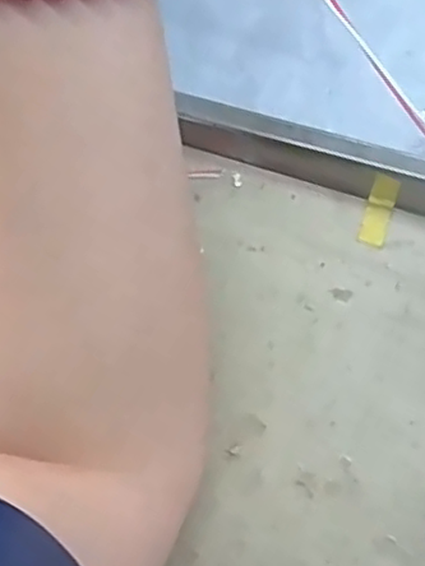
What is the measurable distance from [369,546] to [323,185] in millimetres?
159

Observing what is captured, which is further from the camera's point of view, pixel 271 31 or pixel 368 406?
pixel 271 31

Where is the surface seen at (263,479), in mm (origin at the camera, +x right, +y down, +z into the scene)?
(22, 83, 317)

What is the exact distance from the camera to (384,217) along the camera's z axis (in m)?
0.34

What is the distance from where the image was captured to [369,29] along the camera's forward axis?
0.36m

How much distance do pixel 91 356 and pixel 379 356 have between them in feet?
0.45

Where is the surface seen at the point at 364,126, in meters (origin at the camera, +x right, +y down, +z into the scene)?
(0.073, -0.076, 0.354)

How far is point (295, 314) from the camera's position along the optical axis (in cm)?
33.2

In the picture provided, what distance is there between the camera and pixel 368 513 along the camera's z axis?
0.31 m

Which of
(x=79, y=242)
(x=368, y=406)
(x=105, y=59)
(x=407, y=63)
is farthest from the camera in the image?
(x=407, y=63)

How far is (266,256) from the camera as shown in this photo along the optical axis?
0.34 metres

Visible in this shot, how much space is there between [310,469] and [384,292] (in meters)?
0.08

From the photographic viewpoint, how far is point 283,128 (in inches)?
13.34

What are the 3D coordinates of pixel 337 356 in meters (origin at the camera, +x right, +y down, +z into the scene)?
(0.055, 0.032, 0.326)

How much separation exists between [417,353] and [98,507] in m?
0.15

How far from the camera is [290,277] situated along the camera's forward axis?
1.104ft

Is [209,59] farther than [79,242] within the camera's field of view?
Yes

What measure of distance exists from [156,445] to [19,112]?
0.398ft

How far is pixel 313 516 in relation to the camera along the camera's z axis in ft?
1.02

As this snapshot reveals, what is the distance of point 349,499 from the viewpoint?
310 mm

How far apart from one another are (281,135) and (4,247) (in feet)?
0.50

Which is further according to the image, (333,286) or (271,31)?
(271,31)

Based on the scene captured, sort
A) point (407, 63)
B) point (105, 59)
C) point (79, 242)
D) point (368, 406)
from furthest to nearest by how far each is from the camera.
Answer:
point (407, 63), point (368, 406), point (79, 242), point (105, 59)
